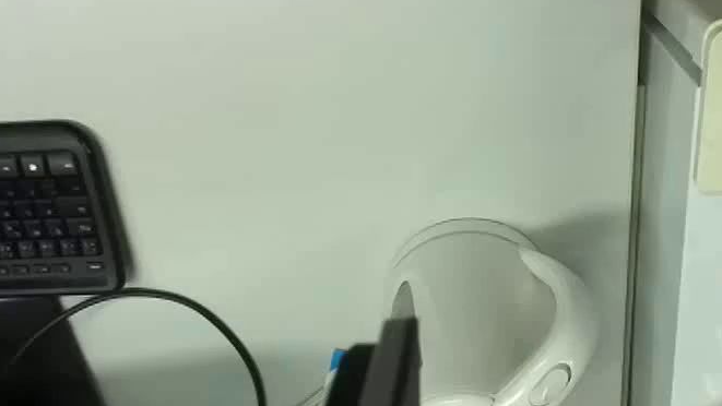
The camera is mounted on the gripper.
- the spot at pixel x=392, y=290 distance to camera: 76.3cm
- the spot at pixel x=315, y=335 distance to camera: 82.5cm
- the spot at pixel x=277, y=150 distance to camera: 74.5cm
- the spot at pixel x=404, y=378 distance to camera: 13.3cm
